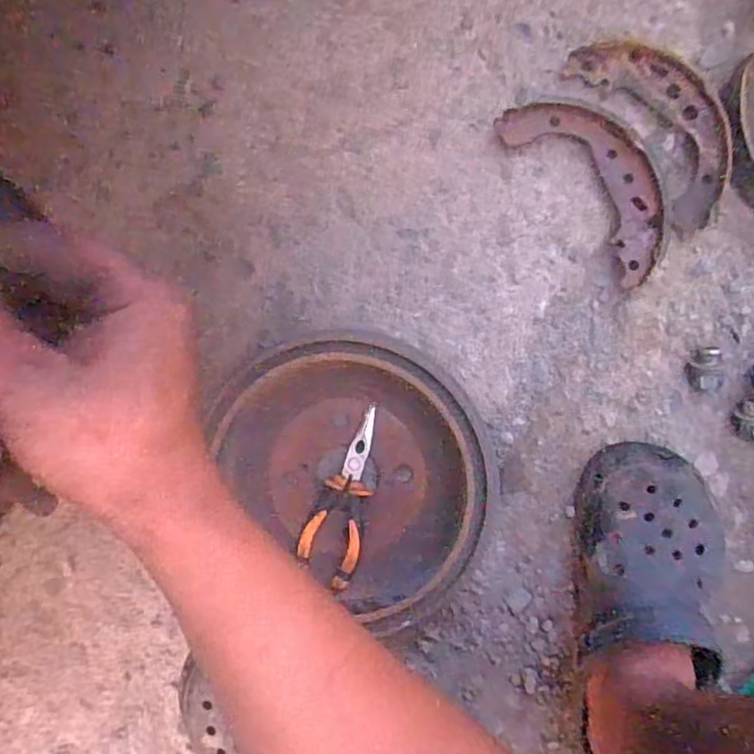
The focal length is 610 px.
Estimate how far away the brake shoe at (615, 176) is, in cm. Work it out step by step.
Opposite edges: (503, 111), (645, 281)
Actual size parallel to the image plane ≈ 17.9 cm
Size in the image = √((645 - 503)² + (281 - 111)²) = 222 px
Depth = focal length · actual size / size in the image = 610 · 17.9 / 222 = 49.2 cm
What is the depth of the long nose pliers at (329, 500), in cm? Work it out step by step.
Opposite edges: (374, 425), (329, 585)
Actual size parallel to the image plane ≈ 13.8 cm
Size in the image = √((374 - 329)² + (585 - 425)²) = 166 px
Depth = focal length · actual size / size in the image = 610 · 13.8 / 166 = 50.7 cm
